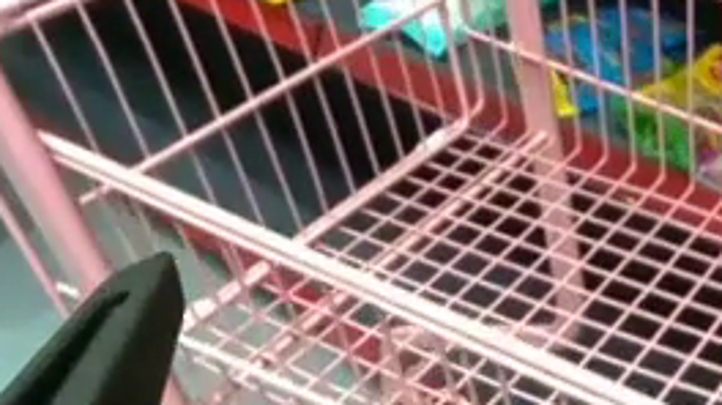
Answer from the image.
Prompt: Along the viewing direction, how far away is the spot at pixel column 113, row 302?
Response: 0.120 metres.

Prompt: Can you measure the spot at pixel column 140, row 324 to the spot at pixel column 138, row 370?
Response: 0.006 metres.

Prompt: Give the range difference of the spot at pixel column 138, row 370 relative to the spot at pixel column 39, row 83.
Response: -1.921 metres.

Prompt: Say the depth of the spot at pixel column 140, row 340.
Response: 0.117 metres.

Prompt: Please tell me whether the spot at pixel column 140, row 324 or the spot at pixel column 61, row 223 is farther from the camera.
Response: The spot at pixel column 61, row 223.

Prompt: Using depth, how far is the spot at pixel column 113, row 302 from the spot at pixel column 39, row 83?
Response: 2.035 metres.

